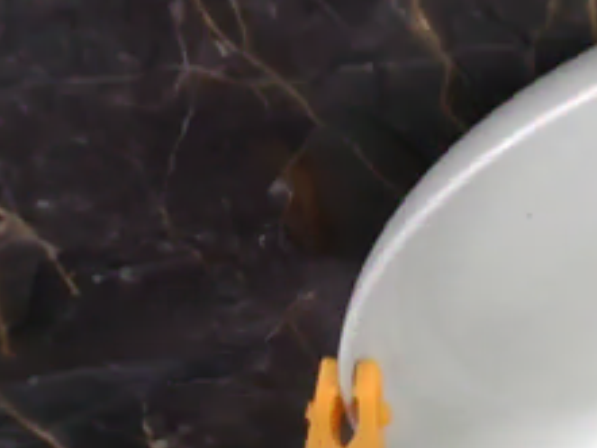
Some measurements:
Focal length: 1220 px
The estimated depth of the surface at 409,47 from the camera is 24.6 centimetres.
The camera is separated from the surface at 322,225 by 28.2 centimetres.
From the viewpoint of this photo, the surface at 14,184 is 26.4 centimetres away.
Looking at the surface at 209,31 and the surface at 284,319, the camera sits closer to the surface at 209,31.
